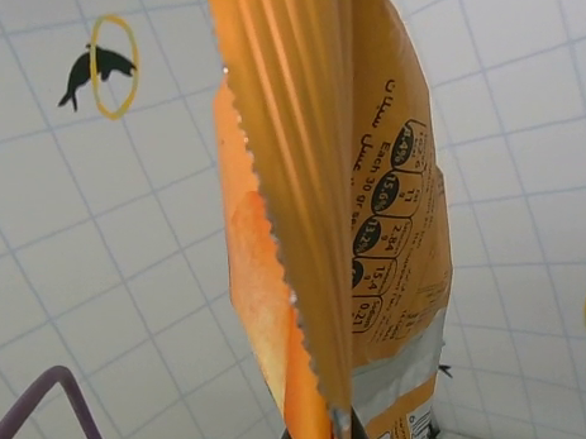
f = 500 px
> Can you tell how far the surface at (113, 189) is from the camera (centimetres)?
54.7 cm
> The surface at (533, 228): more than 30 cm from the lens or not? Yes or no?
yes
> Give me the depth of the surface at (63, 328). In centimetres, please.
50.4 cm
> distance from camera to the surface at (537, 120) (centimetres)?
49.8 cm
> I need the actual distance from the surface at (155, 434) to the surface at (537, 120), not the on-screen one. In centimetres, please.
53.3 cm
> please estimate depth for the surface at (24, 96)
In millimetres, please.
501 mm
